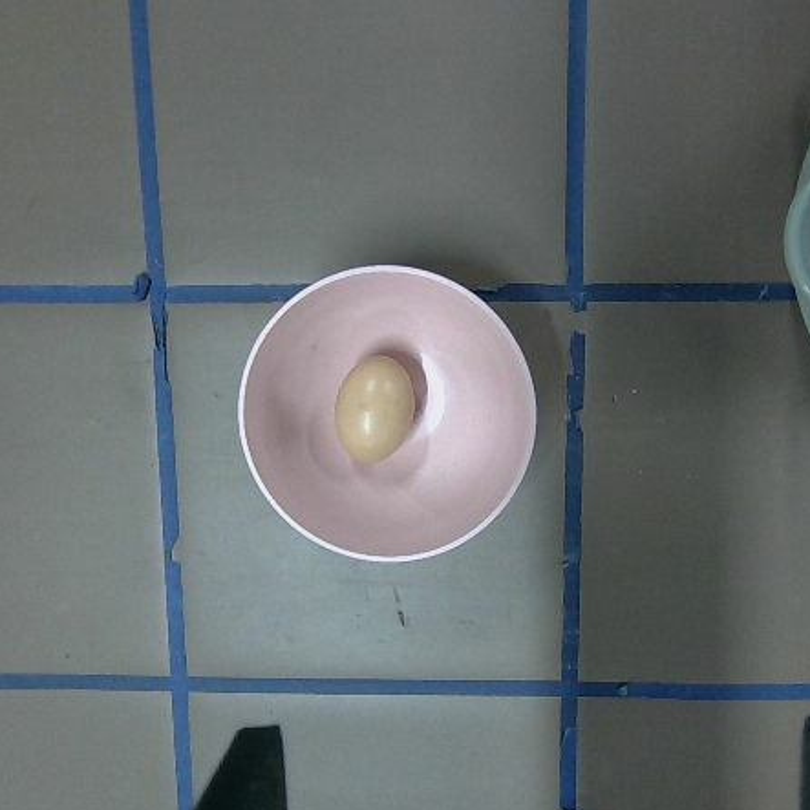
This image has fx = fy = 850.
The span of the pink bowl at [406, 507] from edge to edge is 14.7 centimeters.
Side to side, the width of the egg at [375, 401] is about 4.2 centimeters.
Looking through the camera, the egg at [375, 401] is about 44.5 centimeters away.
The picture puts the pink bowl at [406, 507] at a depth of 46.6 centimeters.
